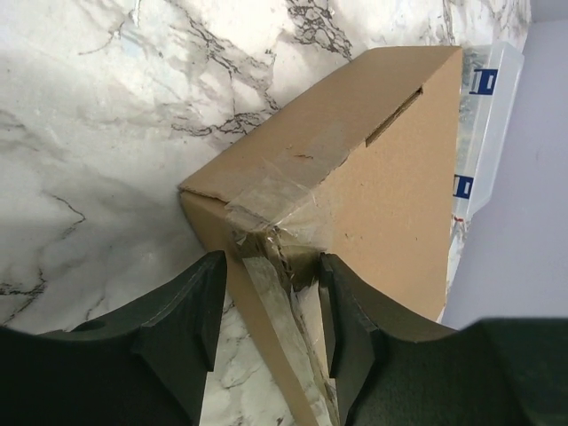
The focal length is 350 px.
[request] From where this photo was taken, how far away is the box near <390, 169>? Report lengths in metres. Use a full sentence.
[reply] From the viewpoint of this photo, the box near <390, 169> is 0.173 m away.
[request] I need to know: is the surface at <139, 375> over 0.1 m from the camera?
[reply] No.
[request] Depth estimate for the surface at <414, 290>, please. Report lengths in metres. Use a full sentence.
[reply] The surface at <414, 290> appears at a camera distance of 0.252 m.
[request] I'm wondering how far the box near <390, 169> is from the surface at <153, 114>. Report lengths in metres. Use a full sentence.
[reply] The segment joining the surface at <153, 114> and the box near <390, 169> has a length of 0.112 m.
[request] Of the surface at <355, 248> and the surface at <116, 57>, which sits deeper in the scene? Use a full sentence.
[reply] Of the surface at <355, 248> and the surface at <116, 57>, the one farther from the camera is the surface at <355, 248>.
